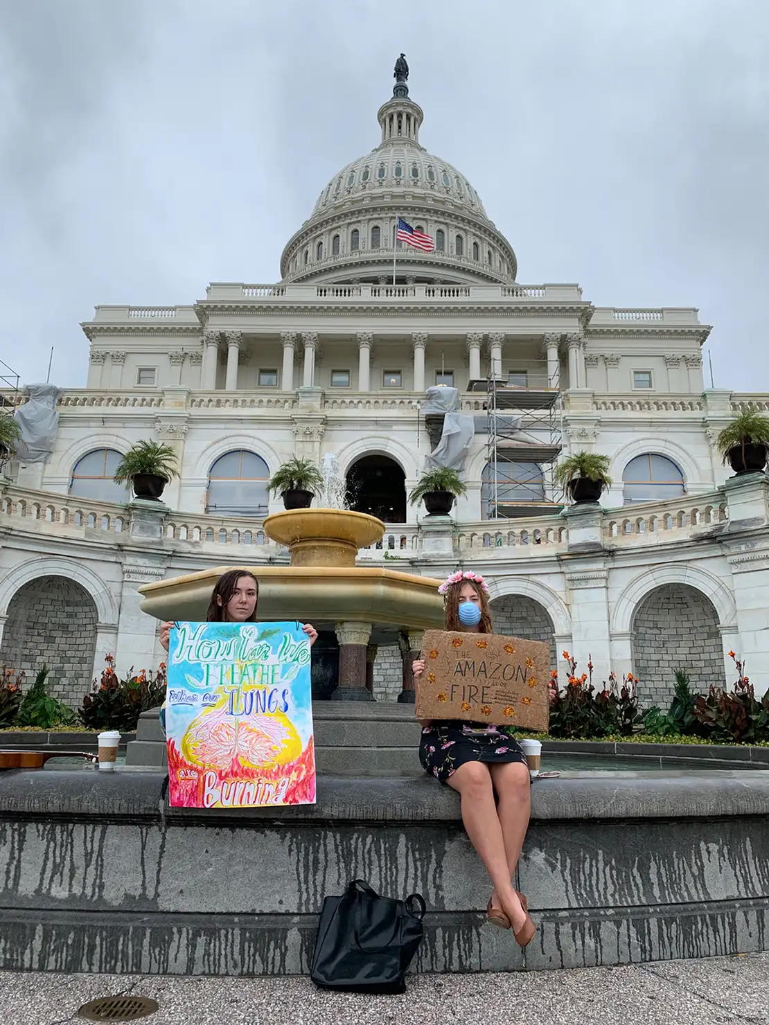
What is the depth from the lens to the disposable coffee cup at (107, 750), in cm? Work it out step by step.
Edge pixels: (109, 730), (109, 771)
Real size across the view ≈ 26.3 cm
Apparent size = 771 - 730 = 41 px
Focal length ≈ 800 px
Distance = focal length × real size / apparent size = 800 × 26.3 / 41 = 513.2 cm
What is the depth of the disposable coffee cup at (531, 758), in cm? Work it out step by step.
Edge pixels: (523, 739), (537, 776)
Real size across the view ≈ 24.7 cm
Apparent size = √((537 - 523)² + (776 - 739)²) = 40 px
Distance = focal length × real size / apparent size = 800 × 24.7 / 40 = 494.0 cm
